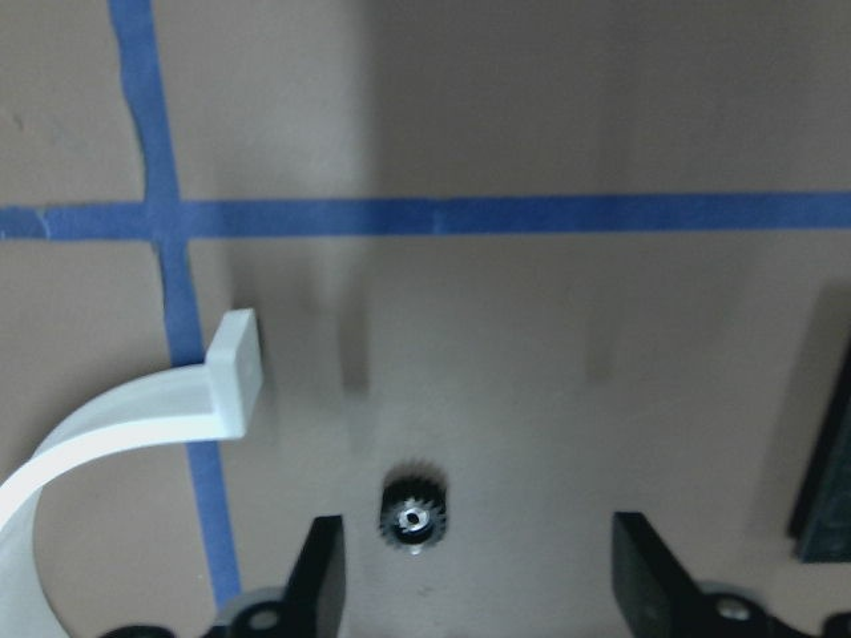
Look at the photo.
Q: How far apart sideways are the gripper tips and the small black bearing gear, and in what direction, in cm? Use a full sentence.
A: For the fingers to line up with the small black bearing gear, the hand should shift 2 cm left.
Q: 2 cm forward along the gripper axis — would that still leave it short of the small black bearing gear? (Y/N)
A: Y
